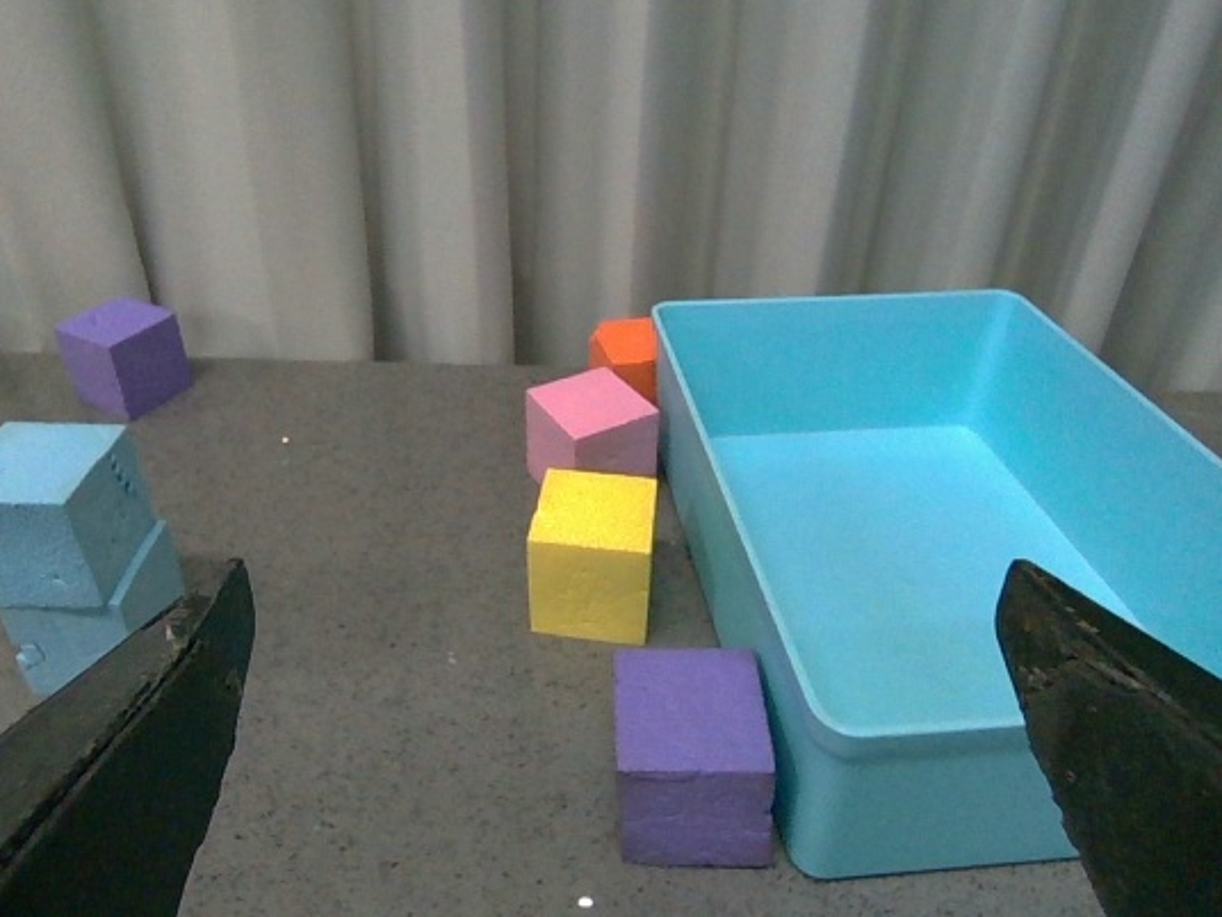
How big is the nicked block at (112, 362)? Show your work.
Physical span ≈ 8.1 cm
Edges: (71, 380), (178, 335)
Span in the image = √((178 − 71)² + (380 − 335)²) = 116 px
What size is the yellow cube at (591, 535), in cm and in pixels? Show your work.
Physical span ≈ 8.2 cm
Edges: (583, 637), (596, 473)
Span in the image = √((596 − 583)² + (637 − 473)²) = 165 px
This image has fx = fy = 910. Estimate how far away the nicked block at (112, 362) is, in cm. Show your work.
Distance from the camera = focal length × physical span ÷ span in the image = 910 × 8.1 ÷ 116 = 63.5 cm
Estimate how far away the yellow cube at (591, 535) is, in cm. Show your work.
Distance from the camera = focal length × physical span ÷ span in the image = 910 × 8.2 ÷ 165 = 45.2 cm
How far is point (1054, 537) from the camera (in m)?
0.519
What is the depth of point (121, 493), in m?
0.403
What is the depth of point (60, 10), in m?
0.583
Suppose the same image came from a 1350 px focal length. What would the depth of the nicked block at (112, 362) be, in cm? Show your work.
Distance from the camera = focal length × physical span ÷ span in the image = 1350 × 8.1 ÷ 116 = 94.3 cm
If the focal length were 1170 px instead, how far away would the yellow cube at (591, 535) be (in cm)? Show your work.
Distance from the camera = focal length × physical span ÷ span in the image = 1170 × 8.2 ÷ 165 = 58.1 cm
